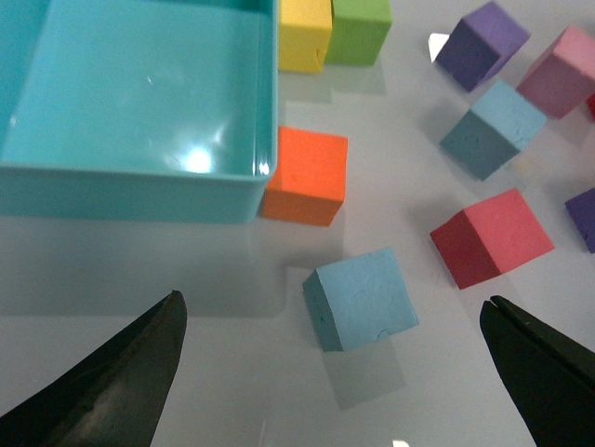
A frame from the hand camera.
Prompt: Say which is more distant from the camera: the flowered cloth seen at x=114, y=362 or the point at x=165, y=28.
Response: I don't see any flowered cloth in this image.

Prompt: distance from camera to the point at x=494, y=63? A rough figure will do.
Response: ~39 cm

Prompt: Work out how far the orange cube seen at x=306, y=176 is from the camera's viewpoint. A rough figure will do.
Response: ~29 cm

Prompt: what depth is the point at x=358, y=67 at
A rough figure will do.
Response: ~42 cm

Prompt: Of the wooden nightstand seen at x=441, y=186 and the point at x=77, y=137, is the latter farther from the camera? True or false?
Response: I can't tell, because I don't see any wooden nightstand.

